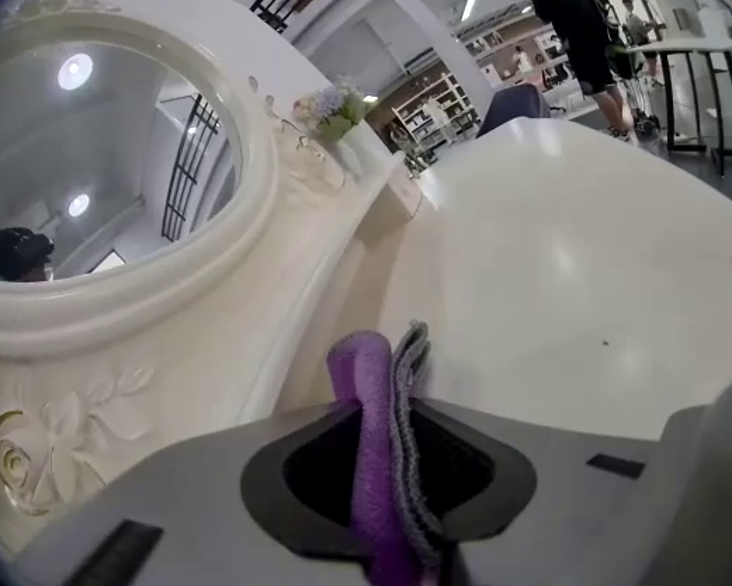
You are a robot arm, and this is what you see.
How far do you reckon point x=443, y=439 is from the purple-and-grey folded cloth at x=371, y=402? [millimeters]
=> 38
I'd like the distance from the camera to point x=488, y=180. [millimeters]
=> 251
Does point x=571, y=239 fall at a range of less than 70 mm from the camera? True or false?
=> false
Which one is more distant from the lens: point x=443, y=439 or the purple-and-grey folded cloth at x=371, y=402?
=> purple-and-grey folded cloth at x=371, y=402
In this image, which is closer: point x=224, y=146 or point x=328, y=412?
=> point x=328, y=412
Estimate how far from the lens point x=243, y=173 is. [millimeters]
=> 252
